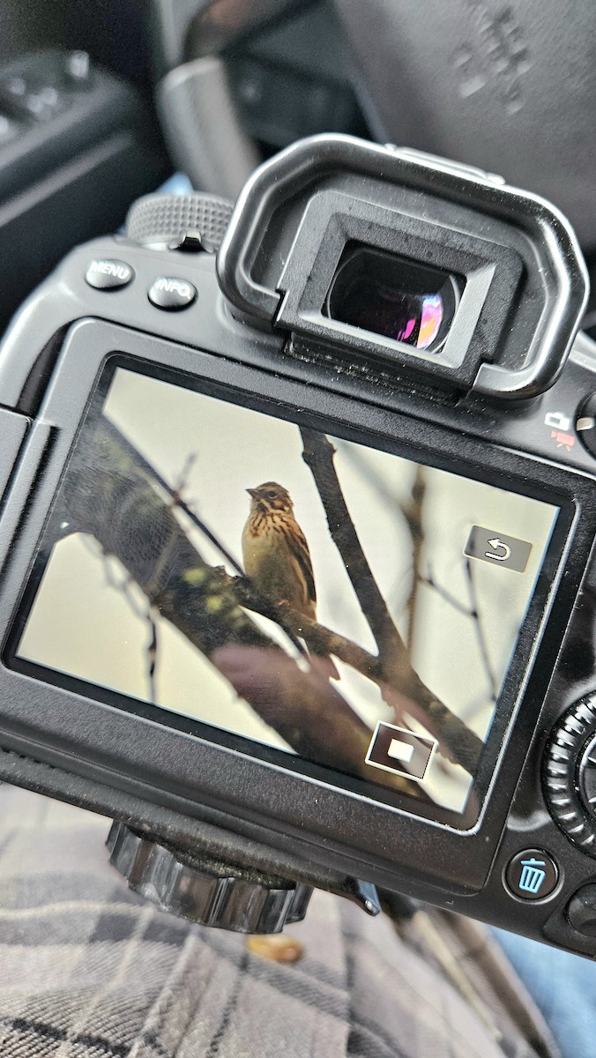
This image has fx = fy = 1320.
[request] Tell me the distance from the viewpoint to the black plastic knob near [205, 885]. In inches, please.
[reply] 6.7 inches.
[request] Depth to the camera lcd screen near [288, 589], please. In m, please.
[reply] 0.170 meters.
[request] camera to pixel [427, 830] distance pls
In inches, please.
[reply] 6.7 inches.
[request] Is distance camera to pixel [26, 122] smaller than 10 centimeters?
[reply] No.
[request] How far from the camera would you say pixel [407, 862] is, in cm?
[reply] 16.9 centimeters.
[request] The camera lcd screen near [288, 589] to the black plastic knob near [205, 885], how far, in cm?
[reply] 4.0 centimeters.
